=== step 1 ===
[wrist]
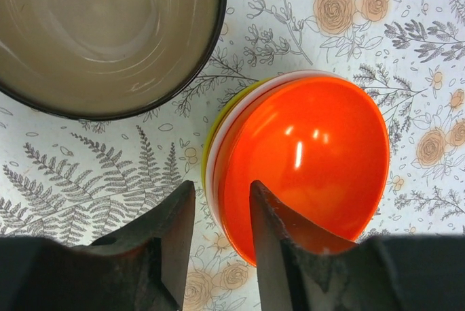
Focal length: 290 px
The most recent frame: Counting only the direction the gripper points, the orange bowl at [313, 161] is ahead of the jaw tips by 4.2 centimeters.
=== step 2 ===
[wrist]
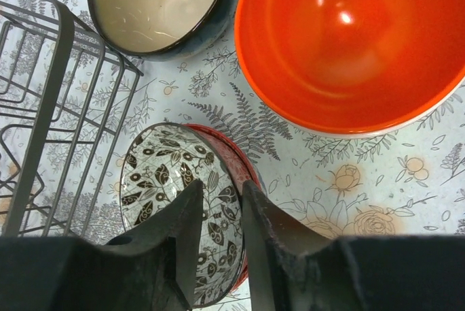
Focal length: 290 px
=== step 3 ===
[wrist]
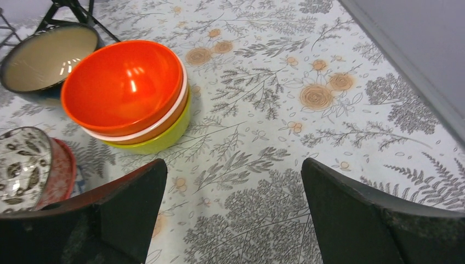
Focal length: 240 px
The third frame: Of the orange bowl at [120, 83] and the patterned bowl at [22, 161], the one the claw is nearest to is the orange bowl.
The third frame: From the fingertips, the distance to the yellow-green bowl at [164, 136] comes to 11.0 centimeters.
